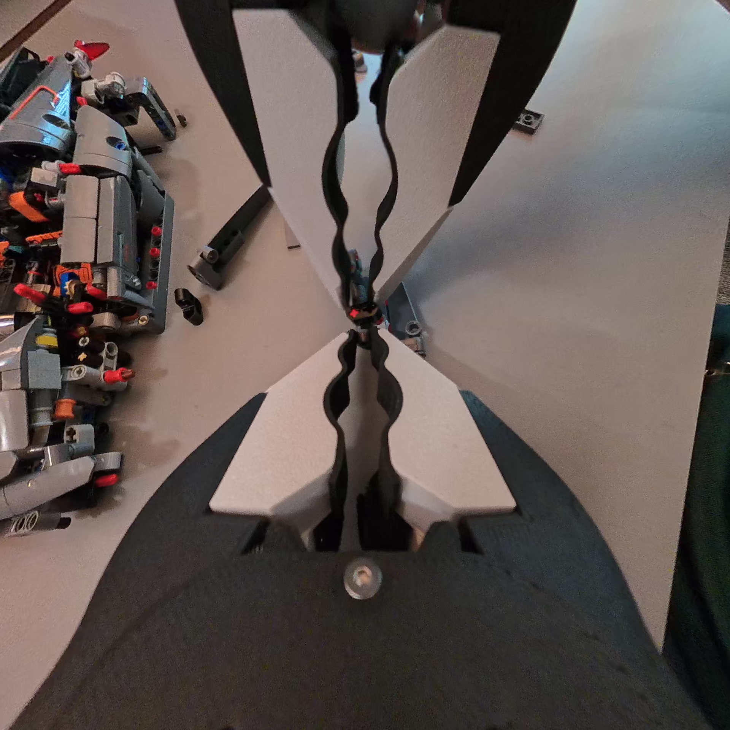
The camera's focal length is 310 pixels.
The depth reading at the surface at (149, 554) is 6 cm.
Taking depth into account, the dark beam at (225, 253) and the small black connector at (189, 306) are 4 cm apart.
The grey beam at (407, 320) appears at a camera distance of 16 cm.
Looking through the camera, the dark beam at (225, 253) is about 19 cm away.
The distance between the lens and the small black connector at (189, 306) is 17 cm.
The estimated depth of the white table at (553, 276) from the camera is 17 cm.
